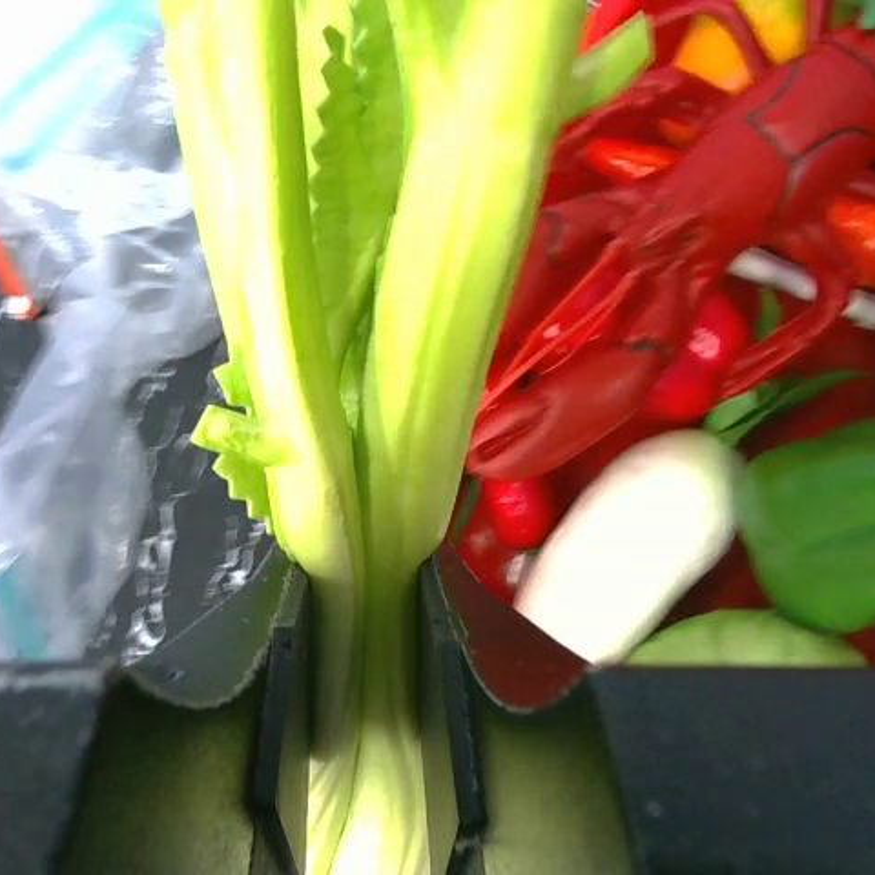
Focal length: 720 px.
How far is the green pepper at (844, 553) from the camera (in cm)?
24.0
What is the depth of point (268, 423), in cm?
10.0
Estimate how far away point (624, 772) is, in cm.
3.3
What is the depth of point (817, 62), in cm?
23.6
